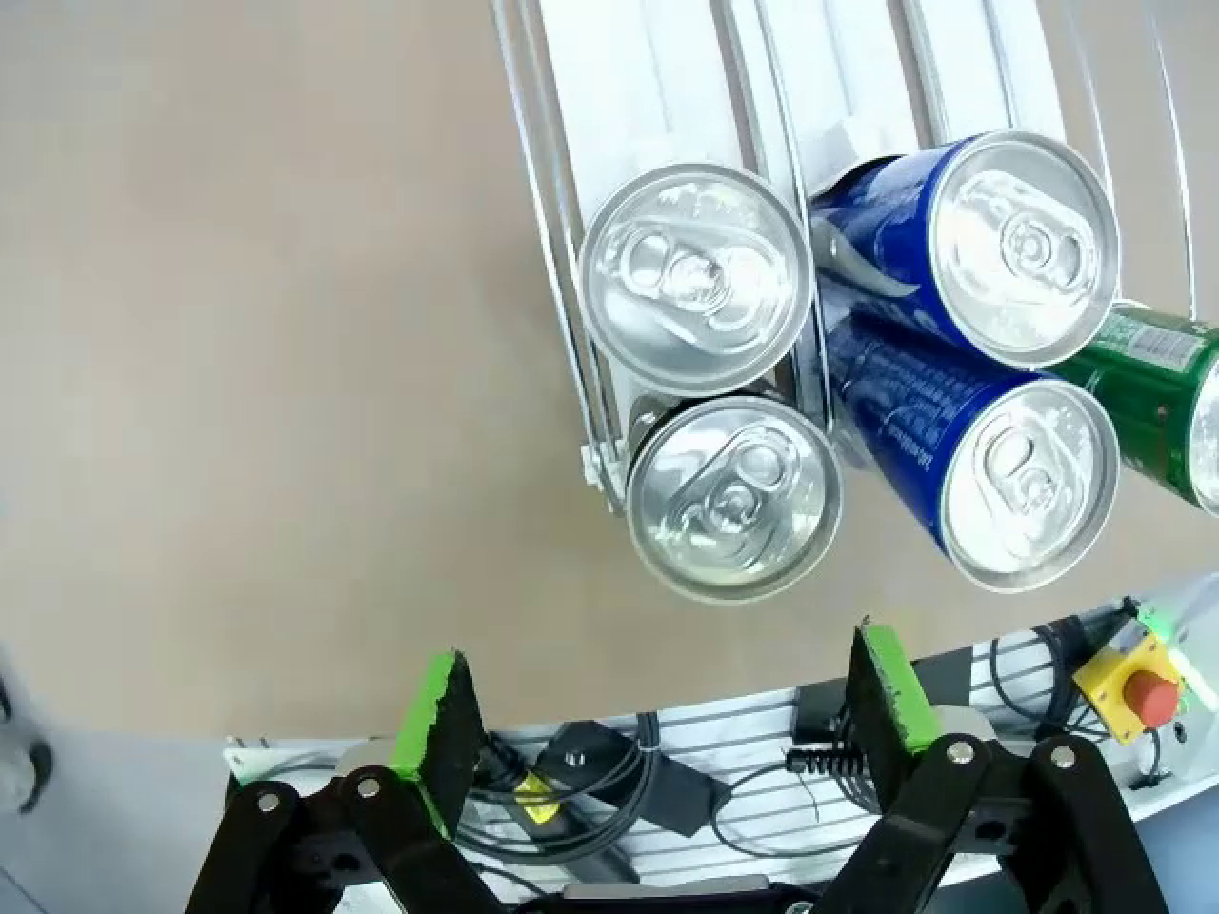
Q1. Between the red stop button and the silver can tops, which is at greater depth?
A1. red stop button

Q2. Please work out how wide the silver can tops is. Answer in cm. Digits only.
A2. 5.2

